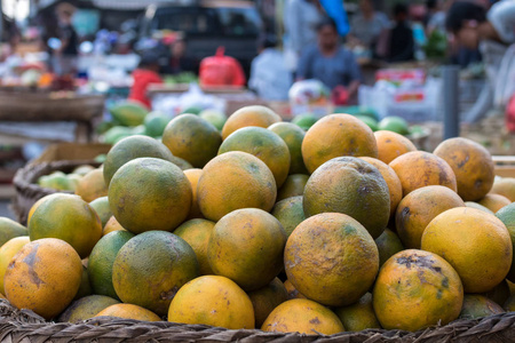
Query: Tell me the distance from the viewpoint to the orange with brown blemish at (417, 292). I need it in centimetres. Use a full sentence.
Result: Seen from the camera, the orange with brown blemish at (417, 292) lies at a depth of 63.3 centimeters.
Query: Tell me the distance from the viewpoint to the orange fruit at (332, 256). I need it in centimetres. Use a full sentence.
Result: Seen from the camera, the orange fruit at (332, 256) lies at a depth of 63.9 centimeters.
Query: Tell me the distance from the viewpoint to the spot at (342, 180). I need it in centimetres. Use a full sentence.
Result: Seen from the camera, the spot at (342, 180) lies at a depth of 66.8 centimeters.
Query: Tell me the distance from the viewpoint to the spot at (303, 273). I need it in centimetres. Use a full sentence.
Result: Seen from the camera, the spot at (303, 273) lies at a depth of 64.5 centimeters.
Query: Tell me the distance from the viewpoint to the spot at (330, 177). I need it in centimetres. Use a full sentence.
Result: Seen from the camera, the spot at (330, 177) lies at a depth of 67.2 centimeters.
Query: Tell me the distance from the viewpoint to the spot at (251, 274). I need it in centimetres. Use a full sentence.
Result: Seen from the camera, the spot at (251, 274) lies at a depth of 65.7 centimeters.
